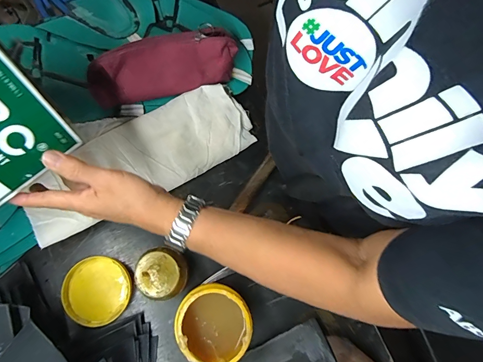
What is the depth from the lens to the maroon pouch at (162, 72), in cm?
49.2
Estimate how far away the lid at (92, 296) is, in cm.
47.3
